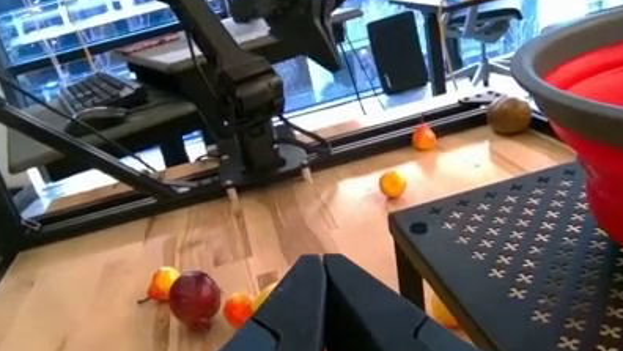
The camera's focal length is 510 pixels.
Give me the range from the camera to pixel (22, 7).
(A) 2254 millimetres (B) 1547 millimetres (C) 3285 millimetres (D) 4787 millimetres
(C)
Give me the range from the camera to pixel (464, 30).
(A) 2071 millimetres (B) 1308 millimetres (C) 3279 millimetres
(C)
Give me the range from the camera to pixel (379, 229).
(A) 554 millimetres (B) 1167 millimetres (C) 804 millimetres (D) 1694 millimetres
(A)
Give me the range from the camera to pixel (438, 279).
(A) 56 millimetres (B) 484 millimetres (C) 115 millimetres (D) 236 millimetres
(D)
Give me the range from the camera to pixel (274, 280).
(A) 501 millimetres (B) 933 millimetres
(A)
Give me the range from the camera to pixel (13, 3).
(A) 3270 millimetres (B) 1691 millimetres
(A)
